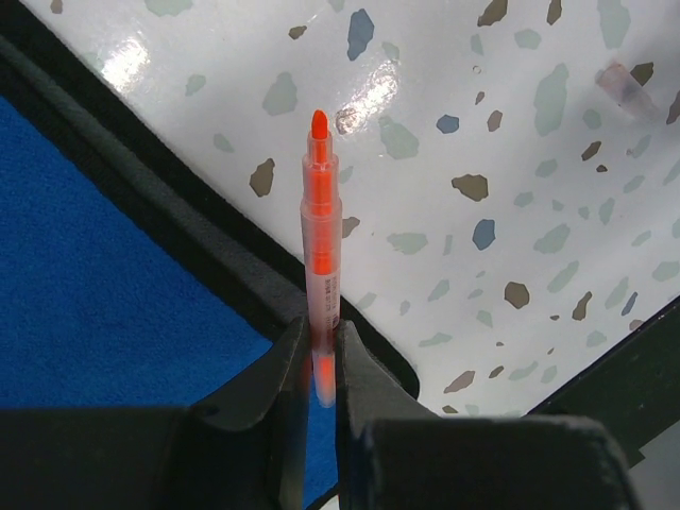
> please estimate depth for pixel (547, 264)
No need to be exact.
21 cm
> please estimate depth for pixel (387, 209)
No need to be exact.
18 cm
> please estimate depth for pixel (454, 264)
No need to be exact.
20 cm
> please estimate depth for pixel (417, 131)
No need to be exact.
17 cm
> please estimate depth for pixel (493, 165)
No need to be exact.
18 cm
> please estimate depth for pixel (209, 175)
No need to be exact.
15 cm
